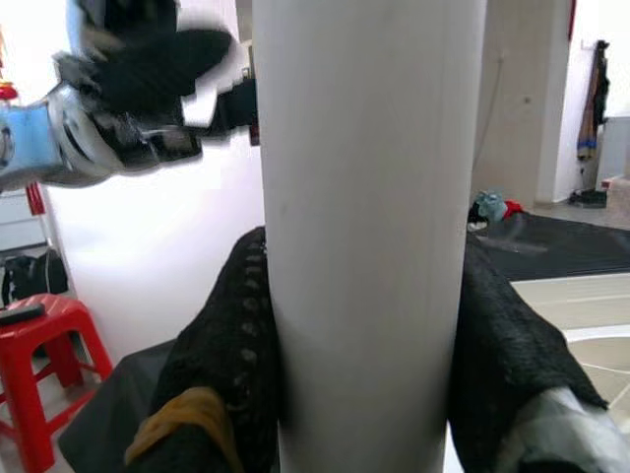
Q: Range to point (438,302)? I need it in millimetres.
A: 59 millimetres.
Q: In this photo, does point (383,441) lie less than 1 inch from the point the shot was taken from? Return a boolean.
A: False
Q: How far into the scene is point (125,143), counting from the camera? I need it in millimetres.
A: 268 millimetres.
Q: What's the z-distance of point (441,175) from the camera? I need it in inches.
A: 2.2 inches.
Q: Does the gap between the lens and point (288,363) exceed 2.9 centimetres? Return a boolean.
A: True
